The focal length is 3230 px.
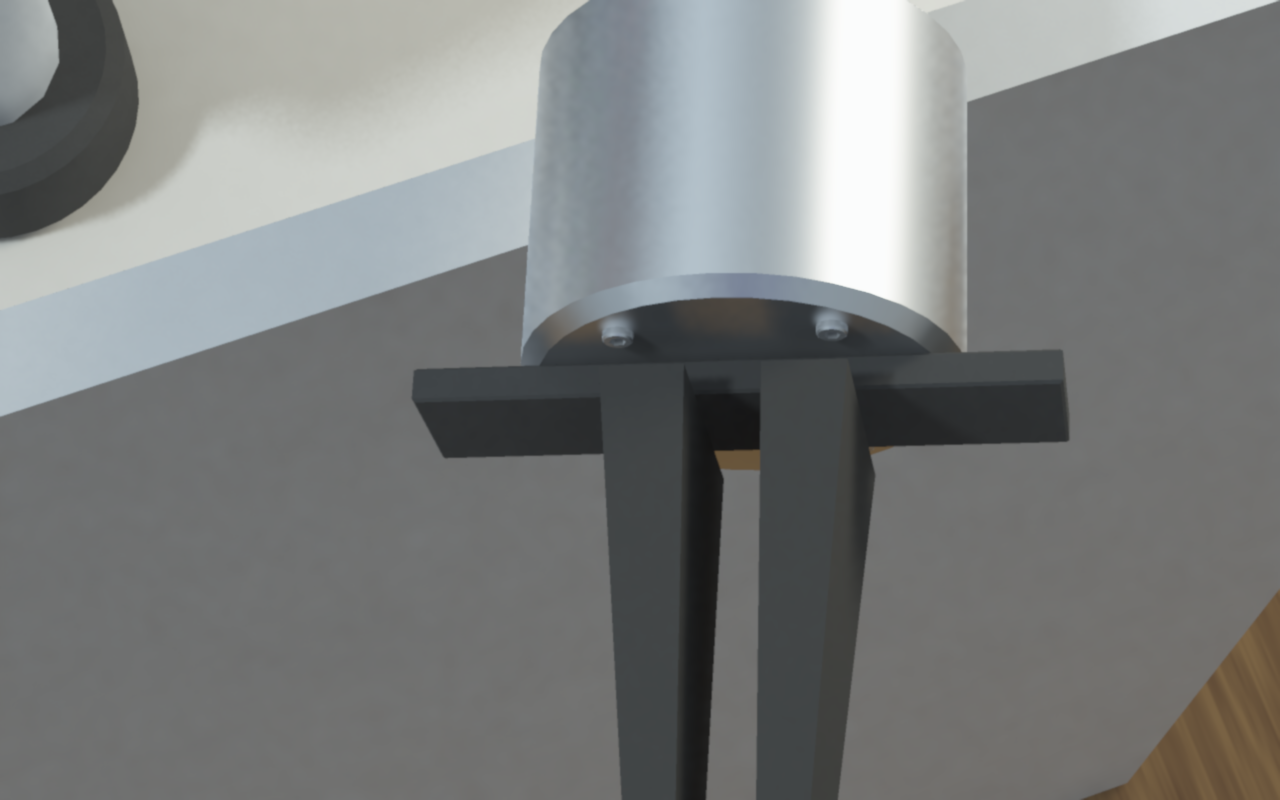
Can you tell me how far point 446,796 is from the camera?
1.035 meters

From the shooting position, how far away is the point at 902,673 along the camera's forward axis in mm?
1108

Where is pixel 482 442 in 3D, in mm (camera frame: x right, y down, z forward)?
(-26, 7, 537)

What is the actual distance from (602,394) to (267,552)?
0.777 feet

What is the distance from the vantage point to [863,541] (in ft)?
1.740

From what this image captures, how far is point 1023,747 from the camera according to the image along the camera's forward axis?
134.2 centimetres

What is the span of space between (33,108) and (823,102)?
0.325 metres

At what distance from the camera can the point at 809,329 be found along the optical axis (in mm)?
506

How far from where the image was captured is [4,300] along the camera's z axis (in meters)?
0.804

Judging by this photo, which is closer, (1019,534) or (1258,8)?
(1258,8)

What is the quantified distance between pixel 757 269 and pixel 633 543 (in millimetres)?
46

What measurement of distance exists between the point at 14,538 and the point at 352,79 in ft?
0.677

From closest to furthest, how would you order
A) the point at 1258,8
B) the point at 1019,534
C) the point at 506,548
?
the point at 1258,8
the point at 506,548
the point at 1019,534

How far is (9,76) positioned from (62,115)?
2.3 centimetres

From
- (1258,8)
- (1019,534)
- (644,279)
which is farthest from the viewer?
(1019,534)

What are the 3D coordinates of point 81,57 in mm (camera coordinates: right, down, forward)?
(-136, -83, 787)

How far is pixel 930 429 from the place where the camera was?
52.5cm

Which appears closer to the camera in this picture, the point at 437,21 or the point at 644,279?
the point at 644,279

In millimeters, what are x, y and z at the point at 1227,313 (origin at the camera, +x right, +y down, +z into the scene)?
(150, -22, 823)

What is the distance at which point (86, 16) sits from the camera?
79.0 centimetres

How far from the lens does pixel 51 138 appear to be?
2.559 feet

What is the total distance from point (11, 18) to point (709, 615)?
0.293 meters
